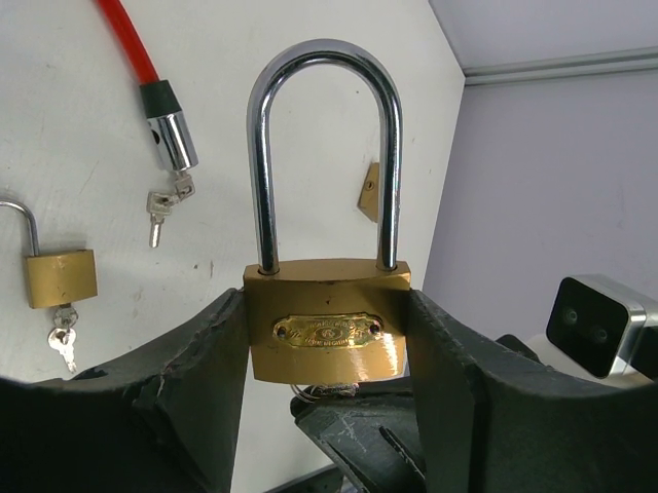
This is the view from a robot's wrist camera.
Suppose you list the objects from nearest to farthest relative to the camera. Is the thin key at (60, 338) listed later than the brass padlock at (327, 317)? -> Yes.
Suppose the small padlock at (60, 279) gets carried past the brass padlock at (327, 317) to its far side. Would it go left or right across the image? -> Right.
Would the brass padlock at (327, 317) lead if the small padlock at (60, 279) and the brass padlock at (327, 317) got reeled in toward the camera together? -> Yes.
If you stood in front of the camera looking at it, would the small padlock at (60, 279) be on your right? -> Yes.
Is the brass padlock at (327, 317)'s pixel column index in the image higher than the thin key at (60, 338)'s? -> Yes.
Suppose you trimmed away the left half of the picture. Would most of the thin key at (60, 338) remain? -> No.
